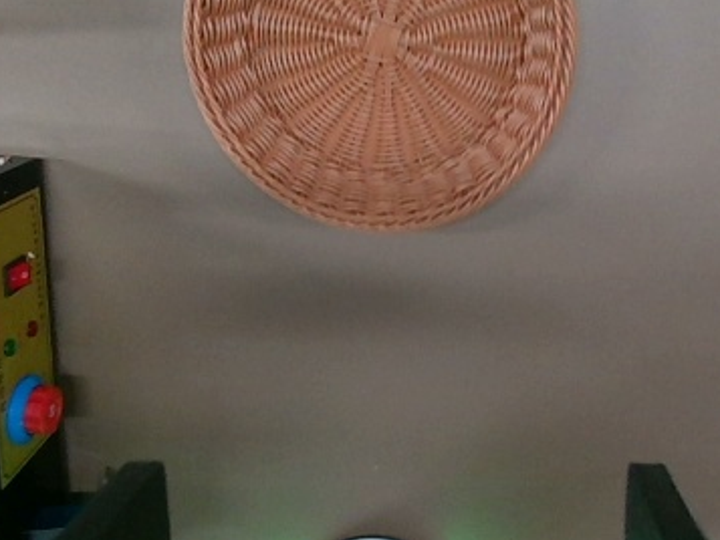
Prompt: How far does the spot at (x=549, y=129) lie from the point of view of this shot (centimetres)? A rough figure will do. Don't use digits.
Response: Fifty-eight centimetres.

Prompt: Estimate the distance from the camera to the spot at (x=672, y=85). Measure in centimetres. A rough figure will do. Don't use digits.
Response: Sixty-one centimetres.

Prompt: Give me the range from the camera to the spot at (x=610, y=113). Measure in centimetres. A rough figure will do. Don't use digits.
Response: Sixty-three centimetres.

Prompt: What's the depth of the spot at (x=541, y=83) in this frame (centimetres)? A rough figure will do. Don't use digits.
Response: Fifty-eight centimetres.

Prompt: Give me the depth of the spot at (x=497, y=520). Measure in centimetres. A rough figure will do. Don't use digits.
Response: Seventy-seven centimetres.

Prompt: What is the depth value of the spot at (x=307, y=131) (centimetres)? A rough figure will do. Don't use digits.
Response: Sixty-five centimetres.

